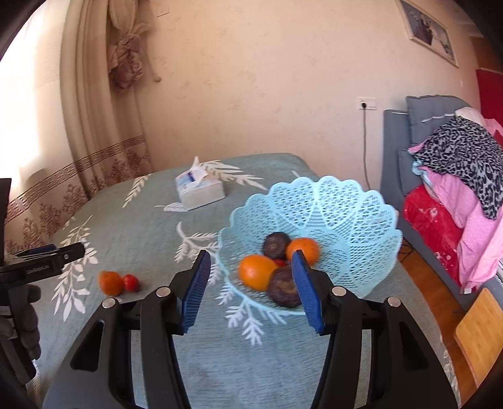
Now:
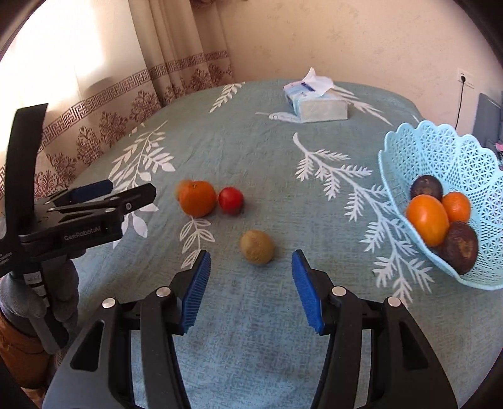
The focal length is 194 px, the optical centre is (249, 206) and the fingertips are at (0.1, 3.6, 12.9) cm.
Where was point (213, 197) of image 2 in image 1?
[119, 282]
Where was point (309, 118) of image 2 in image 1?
[192, 206]
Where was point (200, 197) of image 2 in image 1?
[111, 282]
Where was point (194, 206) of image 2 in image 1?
[108, 289]
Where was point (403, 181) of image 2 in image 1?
[256, 243]
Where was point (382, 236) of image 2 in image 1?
[234, 291]
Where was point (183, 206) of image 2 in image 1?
[103, 289]
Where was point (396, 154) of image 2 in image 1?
[246, 224]
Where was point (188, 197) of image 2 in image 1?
[104, 283]
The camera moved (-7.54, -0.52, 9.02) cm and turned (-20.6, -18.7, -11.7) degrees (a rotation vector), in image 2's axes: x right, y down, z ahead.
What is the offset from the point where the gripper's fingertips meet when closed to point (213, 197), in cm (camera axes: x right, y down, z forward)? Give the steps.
In image 1: (119, 282)
Lens distortion: too large to triangulate
Depth ≈ 19.6 cm
Right of the camera = (x − centre x) × depth ÷ focal length = (213 − 249) × 19.6 ÷ 194 = -3.6 cm
Down from the camera = (y − centre y) × depth ÷ focal length = (197 − 206) × 19.6 ÷ 194 = -0.9 cm
Offset = (right, down, depth) − fingertips = (-3.6, -0.9, 19.6) − (0.1, 3.6, 12.9) = (-3.7, -4.5, 6.7) cm
Is that point where the fingertips would close? no
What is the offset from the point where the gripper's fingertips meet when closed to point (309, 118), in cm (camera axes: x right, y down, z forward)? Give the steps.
In image 1: (192, 206)
Lens distortion: too large to triangulate
Depth ≈ 29.4 cm
Right of the camera ≈ 10.3 cm
Down from the camera ≈ -14.9 cm
Offset = (right, down, depth) − fingertips = (10.3, -14.9, 29.4) − (0.1, 3.6, 12.9) = (10.2, -18.5, 16.5) cm
Is that point where the fingertips would close? no
